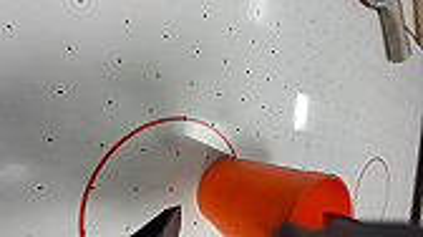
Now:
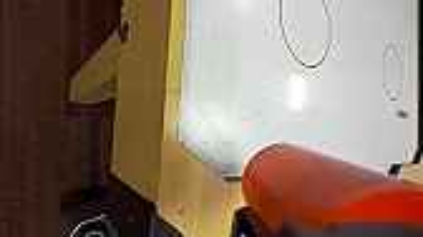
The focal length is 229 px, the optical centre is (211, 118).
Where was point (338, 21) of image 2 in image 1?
hidden
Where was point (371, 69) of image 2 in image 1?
hidden
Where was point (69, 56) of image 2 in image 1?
out of view
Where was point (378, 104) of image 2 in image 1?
out of view
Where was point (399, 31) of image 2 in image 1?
[392, 132]
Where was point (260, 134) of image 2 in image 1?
out of view
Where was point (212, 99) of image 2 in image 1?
out of view
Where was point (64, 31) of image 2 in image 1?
out of view
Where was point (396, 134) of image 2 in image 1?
out of view
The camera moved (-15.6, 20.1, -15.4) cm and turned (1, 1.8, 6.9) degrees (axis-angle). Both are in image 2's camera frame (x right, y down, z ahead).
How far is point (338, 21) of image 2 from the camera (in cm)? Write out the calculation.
In image 1: hidden, so can't triangulate
Depth: about 36.7 cm
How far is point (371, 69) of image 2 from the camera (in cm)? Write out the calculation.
In image 1: hidden, so can't triangulate
Depth: about 44.4 cm
